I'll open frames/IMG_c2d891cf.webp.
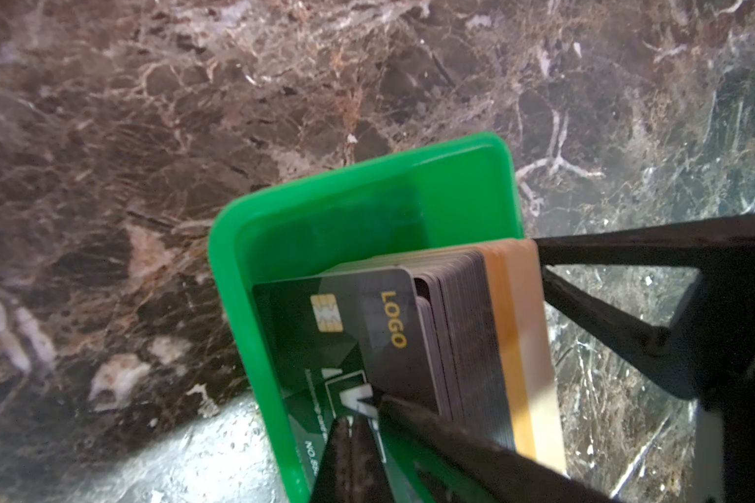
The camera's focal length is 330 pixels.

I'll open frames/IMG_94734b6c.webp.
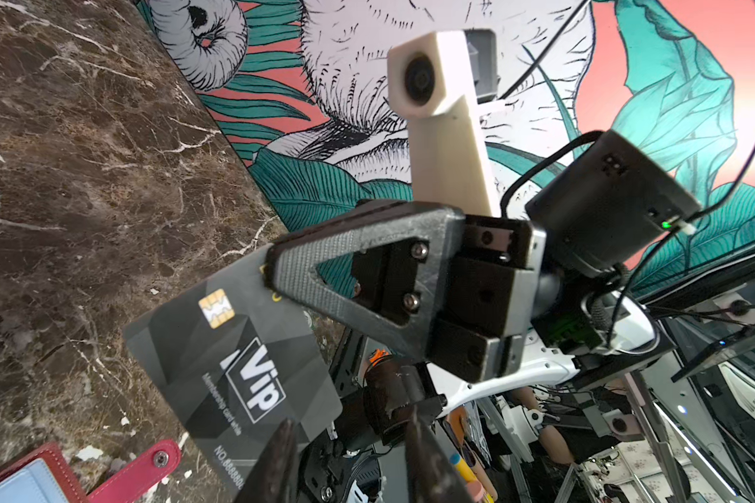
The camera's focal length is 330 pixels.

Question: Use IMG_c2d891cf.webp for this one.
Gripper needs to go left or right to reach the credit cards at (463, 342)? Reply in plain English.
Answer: Looks like right.

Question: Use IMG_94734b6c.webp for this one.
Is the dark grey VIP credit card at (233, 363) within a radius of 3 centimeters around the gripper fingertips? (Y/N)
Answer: N

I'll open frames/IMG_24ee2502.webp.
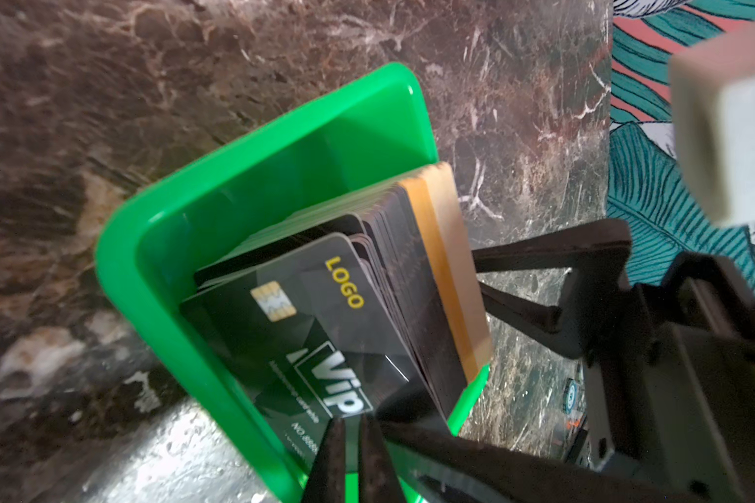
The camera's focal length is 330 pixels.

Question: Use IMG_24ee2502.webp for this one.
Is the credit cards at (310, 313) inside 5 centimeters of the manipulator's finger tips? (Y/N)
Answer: Y

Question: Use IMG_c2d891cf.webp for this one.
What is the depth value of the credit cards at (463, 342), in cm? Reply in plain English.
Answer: I'd estimate 9.4 centimeters.

